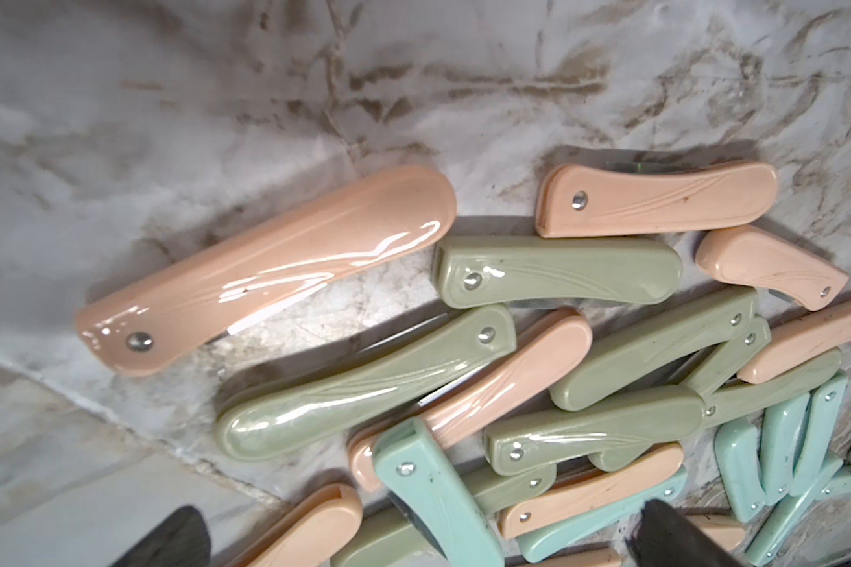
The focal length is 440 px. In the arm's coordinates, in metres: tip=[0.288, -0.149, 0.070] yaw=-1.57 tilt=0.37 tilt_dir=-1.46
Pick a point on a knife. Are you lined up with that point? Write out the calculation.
Knife: at (384, 217)
Going straight down, the gripper lands at: (366, 386)
Error right in the image ≈ 0.007 m
Error up in the image ≈ 0.051 m
Image right, in the arm's axes = (cos(yaw), sin(yaw)) = (cos(-1.57), sin(-1.57)) = (0.001, -1.000)
Image up, in the arm's axes = (-sin(yaw), cos(yaw)) = (1.000, 0.001)
Move = error right · image right + error up · image up = 0.007 · (0.001, -1.000) + 0.051 · (1.000, 0.001) = (0.051, -0.007) m
Goal = tip + move = (0.288, -0.149) + (0.051, -0.007) = (0.339, -0.156) m
Length of the move = √(0.051² + (-0.007)²) = 0.051 m
Lined up (within 0.02 m)? 0.051 ≥ 0.02, so no
